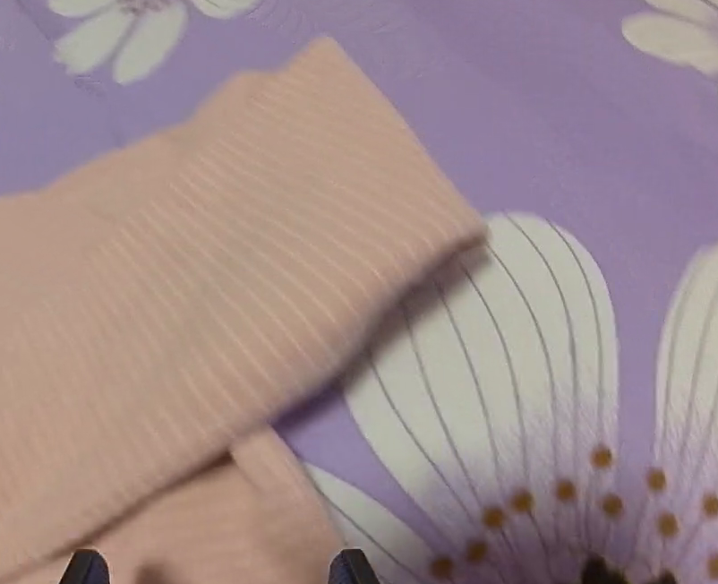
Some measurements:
Looking from the camera, how much further away is the surface at (341, 174) than the surface at (202, 393)? Reply in plain English.
3.1 cm farther.

Can you tell if the surface at (255, 113) is more than 16 cm away from the camera? Return a boolean.
True

What's the camera depth reading for the surface at (414, 570)? Reply in plain English.
It's 12.3 cm away.

